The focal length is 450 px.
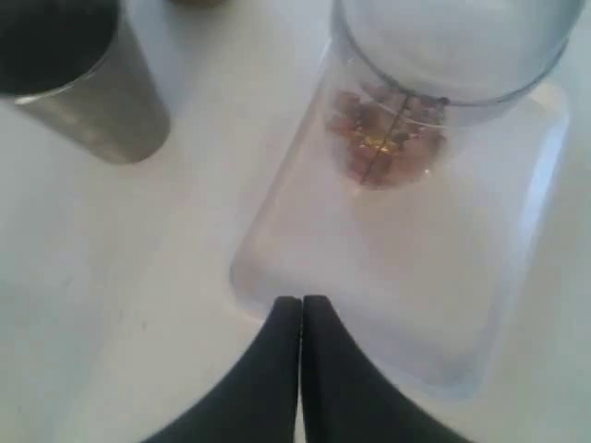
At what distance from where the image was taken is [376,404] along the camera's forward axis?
0.07 m

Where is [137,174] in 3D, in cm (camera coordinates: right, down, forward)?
(-11.3, -1.9, 32.8)

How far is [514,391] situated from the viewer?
28.9 cm

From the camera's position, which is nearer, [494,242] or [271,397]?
[271,397]

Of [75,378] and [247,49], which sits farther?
[247,49]

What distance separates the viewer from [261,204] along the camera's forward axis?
320mm

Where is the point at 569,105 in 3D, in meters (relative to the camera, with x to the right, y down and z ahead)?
(0.204, -0.071, 0.340)

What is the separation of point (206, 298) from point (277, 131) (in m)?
0.13

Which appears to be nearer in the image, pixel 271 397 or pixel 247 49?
pixel 271 397

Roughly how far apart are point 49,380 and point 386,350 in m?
0.22

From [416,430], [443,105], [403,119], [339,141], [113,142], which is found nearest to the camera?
[416,430]

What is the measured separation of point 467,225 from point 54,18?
276 mm

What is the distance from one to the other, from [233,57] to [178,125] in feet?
0.23

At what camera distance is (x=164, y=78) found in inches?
13.70

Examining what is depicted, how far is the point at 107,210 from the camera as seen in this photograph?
32.1 cm

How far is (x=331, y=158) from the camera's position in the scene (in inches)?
12.96

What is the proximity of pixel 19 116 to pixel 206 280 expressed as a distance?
187 mm

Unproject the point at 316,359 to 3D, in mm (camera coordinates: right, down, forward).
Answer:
(4, 30, 86)

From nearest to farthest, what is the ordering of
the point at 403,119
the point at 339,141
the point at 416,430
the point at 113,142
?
the point at 416,430, the point at 403,119, the point at 113,142, the point at 339,141

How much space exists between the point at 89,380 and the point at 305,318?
250mm

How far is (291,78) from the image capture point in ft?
1.14

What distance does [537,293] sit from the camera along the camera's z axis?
305 millimetres

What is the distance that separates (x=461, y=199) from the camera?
32.2 centimetres
